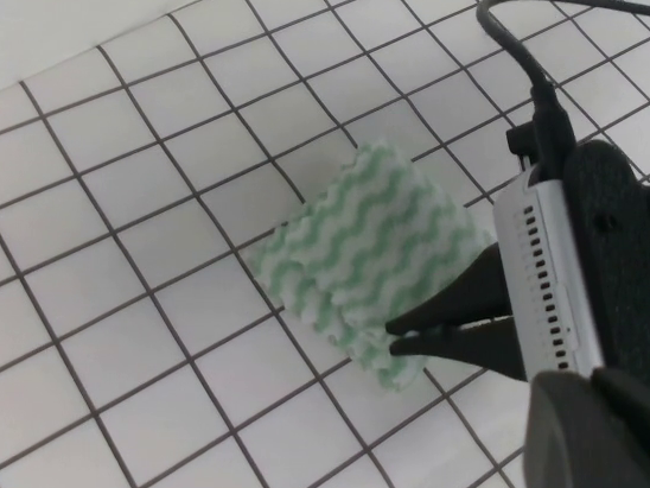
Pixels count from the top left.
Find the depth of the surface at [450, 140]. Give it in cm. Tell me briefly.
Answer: The camera depth at the surface at [450, 140] is 42.7 cm.
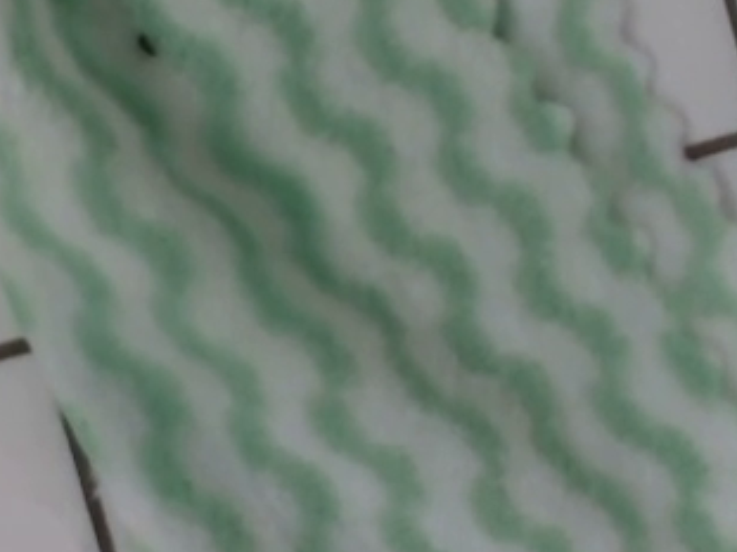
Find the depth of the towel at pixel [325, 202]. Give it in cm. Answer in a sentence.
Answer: The camera depth at the towel at pixel [325, 202] is 22.0 cm.
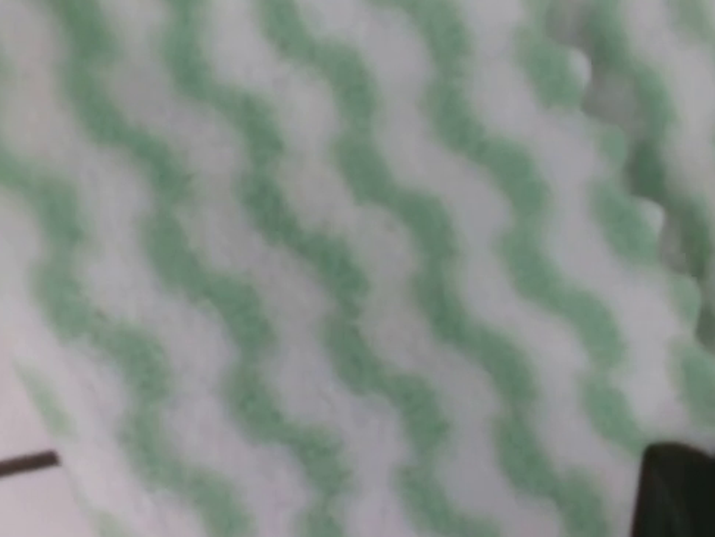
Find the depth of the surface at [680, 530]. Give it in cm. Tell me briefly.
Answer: The camera depth at the surface at [680, 530] is 9.6 cm.
